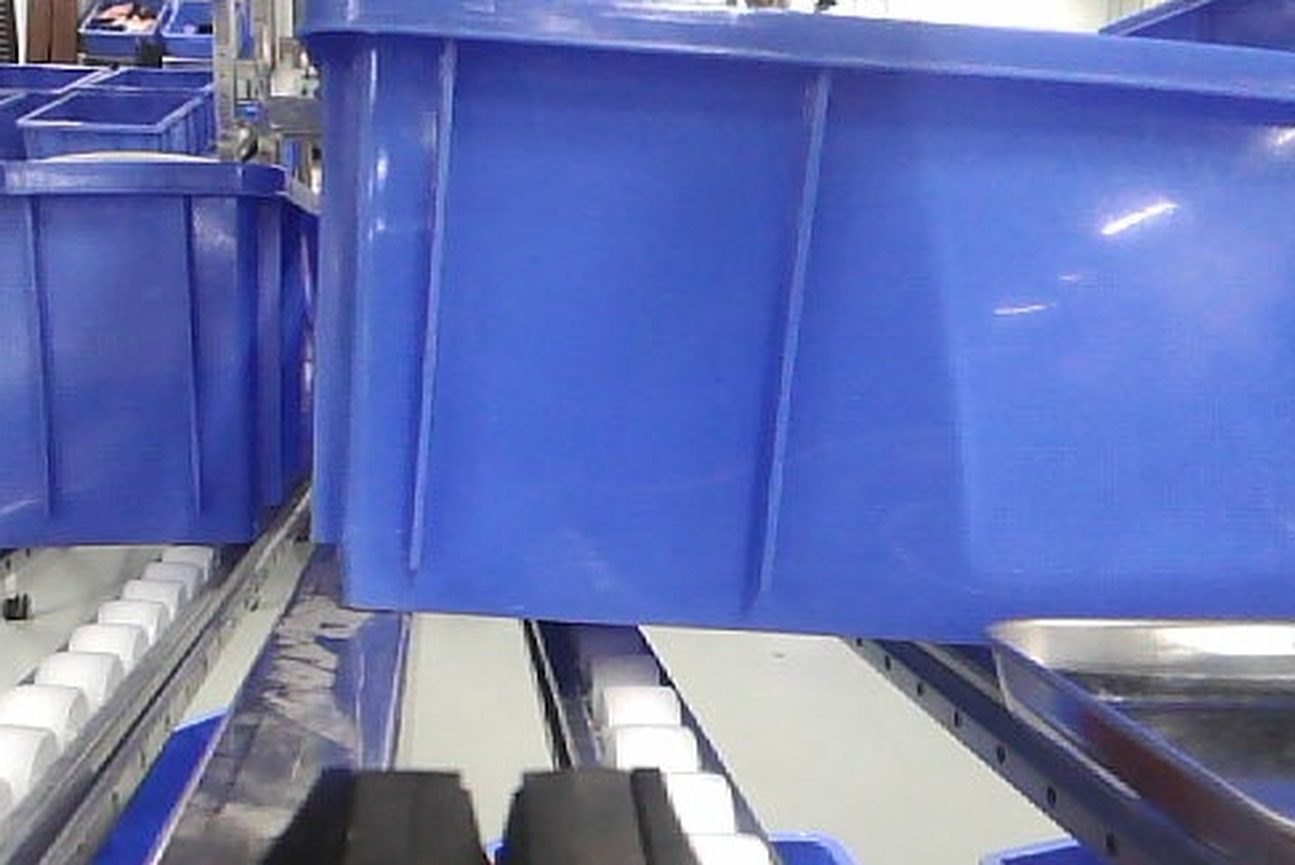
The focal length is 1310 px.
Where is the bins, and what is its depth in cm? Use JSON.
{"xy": [823, 318], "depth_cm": 36.9}
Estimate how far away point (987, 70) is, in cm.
34.8
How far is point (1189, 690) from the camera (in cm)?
38.1
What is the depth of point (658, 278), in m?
0.362
